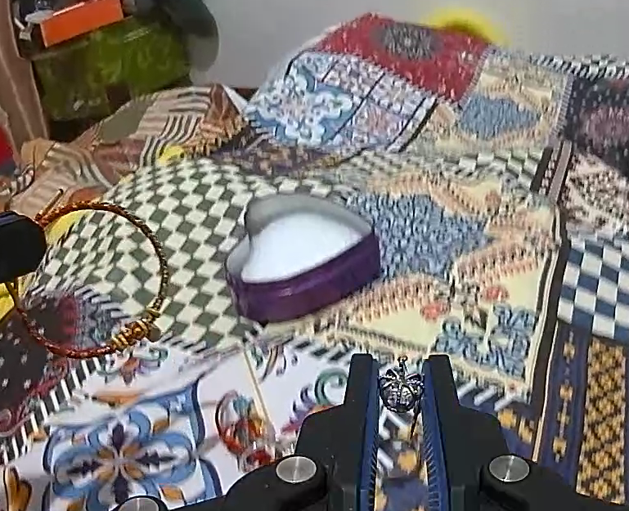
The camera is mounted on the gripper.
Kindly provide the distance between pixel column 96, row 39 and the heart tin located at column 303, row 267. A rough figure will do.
147 cm

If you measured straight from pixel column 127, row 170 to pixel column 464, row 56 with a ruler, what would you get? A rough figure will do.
73 cm

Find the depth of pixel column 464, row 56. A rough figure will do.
72 cm

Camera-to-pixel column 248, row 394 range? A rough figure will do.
24 cm

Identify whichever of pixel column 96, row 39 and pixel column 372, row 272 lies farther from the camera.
pixel column 96, row 39

